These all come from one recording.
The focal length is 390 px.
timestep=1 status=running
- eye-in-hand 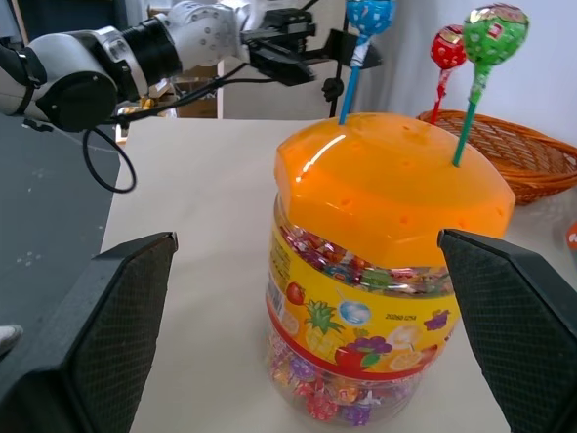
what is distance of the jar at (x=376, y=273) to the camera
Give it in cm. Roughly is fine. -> 20 centimetres
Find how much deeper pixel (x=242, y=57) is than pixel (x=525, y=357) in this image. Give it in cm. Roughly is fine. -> 31 centimetres
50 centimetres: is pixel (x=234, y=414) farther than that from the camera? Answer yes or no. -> No
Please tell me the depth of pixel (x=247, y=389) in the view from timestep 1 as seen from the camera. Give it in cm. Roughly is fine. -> 31 centimetres
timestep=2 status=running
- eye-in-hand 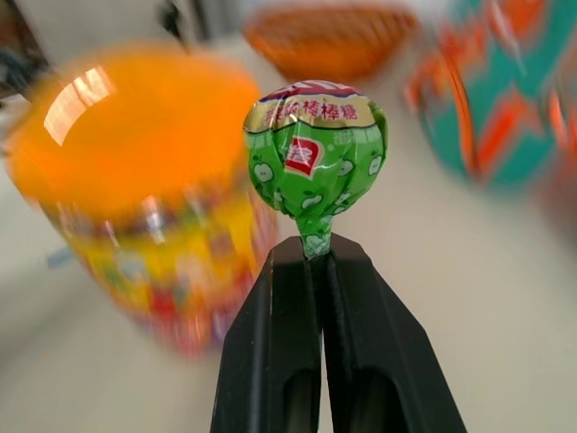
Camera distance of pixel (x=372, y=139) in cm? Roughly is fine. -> 8 centimetres
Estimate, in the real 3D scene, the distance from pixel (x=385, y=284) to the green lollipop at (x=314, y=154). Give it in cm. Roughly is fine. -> 3 centimetres
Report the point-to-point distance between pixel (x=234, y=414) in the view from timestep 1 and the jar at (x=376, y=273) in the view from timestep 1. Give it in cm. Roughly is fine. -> 17 centimetres
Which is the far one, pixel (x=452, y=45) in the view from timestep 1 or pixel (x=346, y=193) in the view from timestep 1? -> Pixel (x=452, y=45) in the view from timestep 1
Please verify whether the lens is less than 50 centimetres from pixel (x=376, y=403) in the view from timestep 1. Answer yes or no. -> Yes
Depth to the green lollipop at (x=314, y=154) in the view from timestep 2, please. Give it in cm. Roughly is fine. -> 7 centimetres
